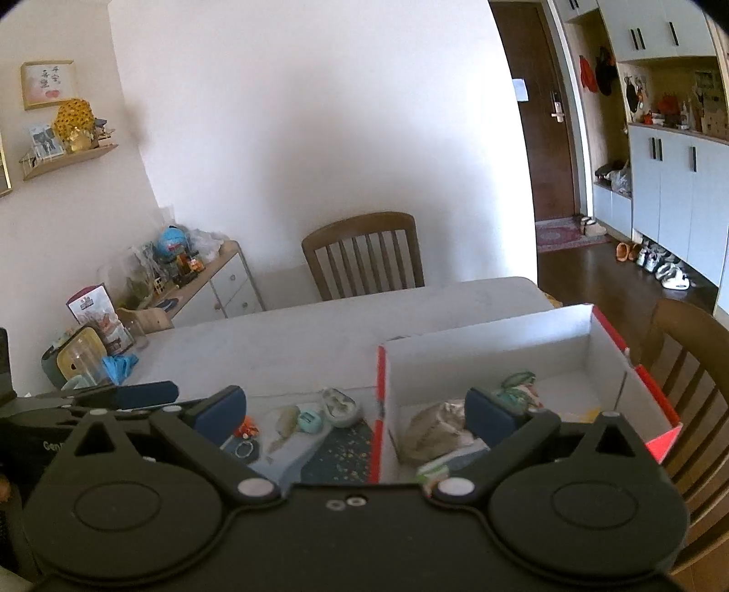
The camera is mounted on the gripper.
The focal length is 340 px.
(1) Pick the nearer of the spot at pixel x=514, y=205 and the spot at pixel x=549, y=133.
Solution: the spot at pixel x=514, y=205
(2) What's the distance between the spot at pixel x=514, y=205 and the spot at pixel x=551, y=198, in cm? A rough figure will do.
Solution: 188cm
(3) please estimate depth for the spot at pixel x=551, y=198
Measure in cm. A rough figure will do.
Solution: 263cm
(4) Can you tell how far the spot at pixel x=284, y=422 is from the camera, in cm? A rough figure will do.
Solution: 46cm
